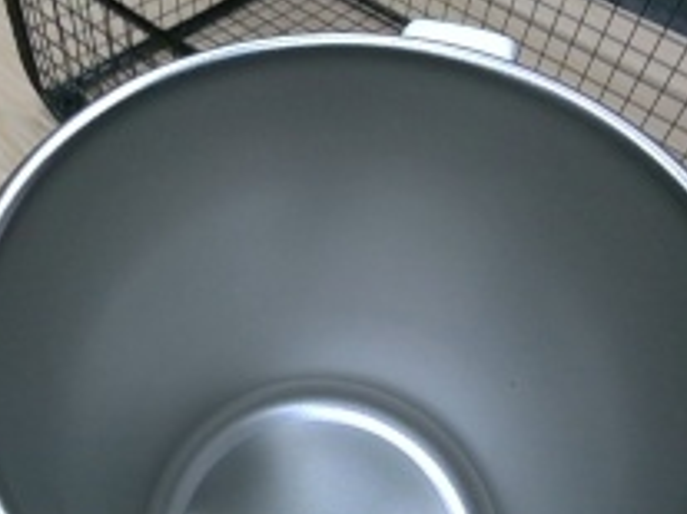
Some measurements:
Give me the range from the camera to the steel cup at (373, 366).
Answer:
108 millimeters
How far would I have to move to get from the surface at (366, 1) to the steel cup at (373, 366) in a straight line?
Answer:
389 millimeters
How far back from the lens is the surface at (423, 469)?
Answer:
104 millimeters
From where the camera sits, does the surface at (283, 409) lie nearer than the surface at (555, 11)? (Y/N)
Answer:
Y
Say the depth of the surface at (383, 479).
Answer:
103 millimeters
